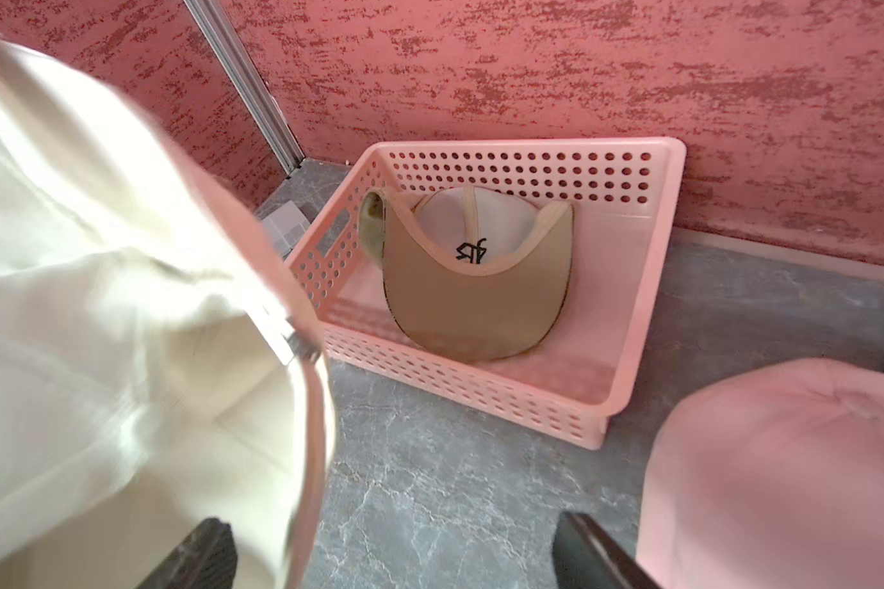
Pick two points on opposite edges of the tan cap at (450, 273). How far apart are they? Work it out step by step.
True size: about 16.7 cm
Edge pixels: (383, 273), (569, 273)
Size in the image = 569 - 383 = 186 px
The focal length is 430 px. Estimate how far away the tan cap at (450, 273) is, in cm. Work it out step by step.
Distance from the camera = focal length * true size / size in the image = 430 * 16.7 / 186 = 38.6 cm
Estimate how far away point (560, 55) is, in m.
0.39
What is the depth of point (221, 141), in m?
0.73
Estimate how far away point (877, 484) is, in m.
0.18
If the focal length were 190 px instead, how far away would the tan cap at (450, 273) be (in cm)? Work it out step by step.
Distance from the camera = focal length * true size / size in the image = 190 * 16.7 / 186 = 17.1 cm
